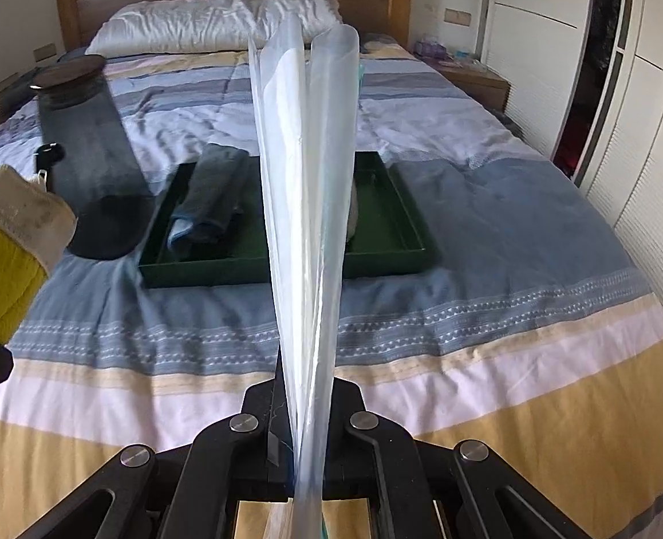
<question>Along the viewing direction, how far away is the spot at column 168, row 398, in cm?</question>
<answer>Around 28.9 centimeters</answer>
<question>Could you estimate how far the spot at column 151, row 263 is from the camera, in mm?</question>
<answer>Around 383 millimeters</answer>
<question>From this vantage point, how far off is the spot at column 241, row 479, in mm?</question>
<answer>Around 64 millimeters</answer>
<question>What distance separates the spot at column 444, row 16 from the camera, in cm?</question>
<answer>Around 155.3 centimeters</answer>
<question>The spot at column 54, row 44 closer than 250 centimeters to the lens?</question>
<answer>Yes</answer>
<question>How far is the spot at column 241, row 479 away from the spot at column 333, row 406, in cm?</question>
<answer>Around 3.0 centimeters</answer>
